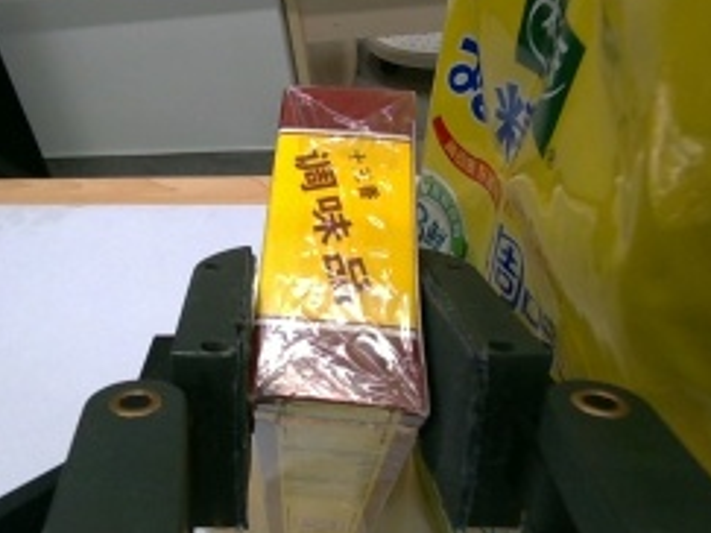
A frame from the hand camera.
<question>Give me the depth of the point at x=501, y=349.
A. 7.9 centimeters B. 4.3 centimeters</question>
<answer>A</answer>
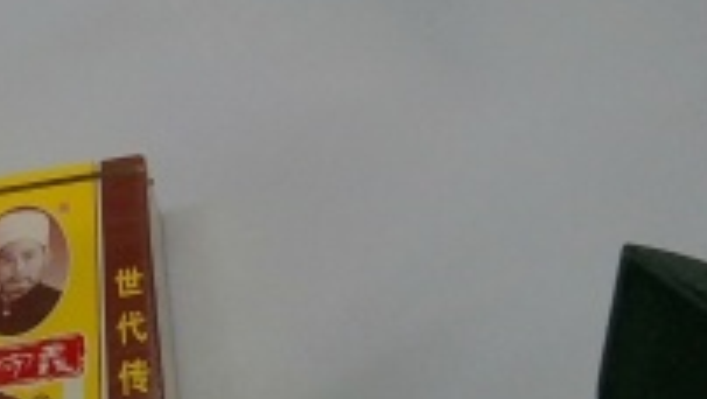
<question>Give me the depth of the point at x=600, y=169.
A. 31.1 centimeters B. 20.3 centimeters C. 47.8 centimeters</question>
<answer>B</answer>
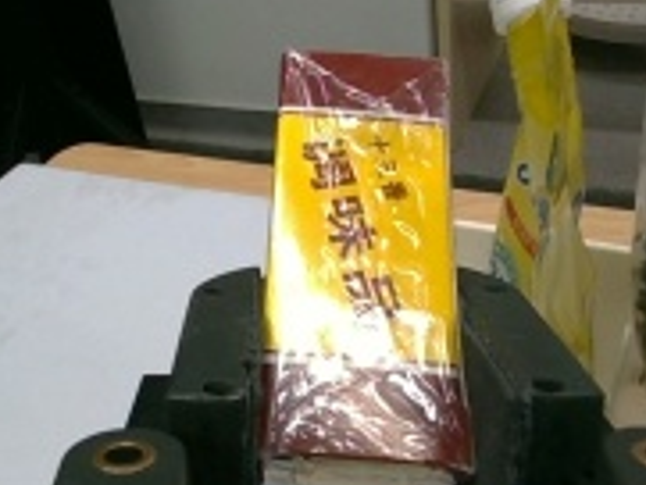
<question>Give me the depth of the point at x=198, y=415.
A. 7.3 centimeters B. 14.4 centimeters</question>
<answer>A</answer>
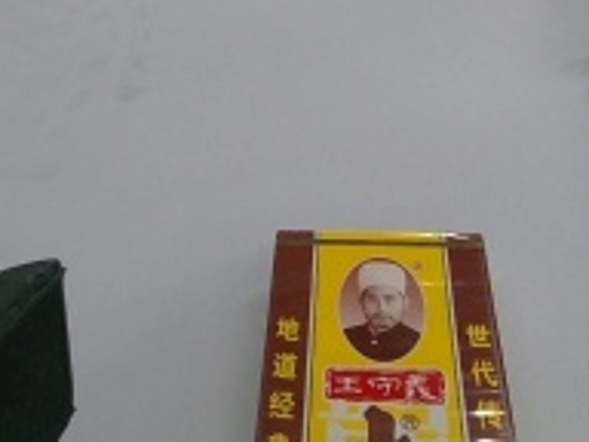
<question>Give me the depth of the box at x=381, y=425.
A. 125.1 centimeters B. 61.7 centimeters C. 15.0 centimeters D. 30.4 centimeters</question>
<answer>C</answer>
